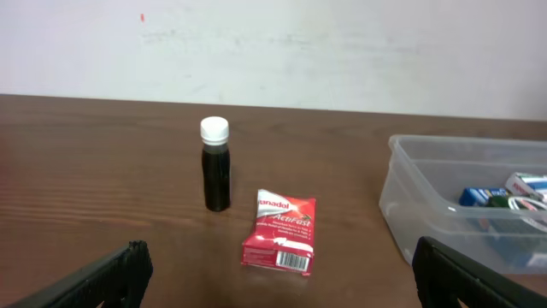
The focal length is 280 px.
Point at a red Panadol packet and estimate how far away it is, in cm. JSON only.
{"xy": [278, 246], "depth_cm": 26.7}
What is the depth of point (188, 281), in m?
0.263
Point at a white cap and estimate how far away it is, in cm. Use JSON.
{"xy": [215, 132], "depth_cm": 29.0}
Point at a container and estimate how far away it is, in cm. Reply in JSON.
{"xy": [439, 165], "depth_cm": 34.7}
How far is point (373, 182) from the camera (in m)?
0.417
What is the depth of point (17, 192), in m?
0.342
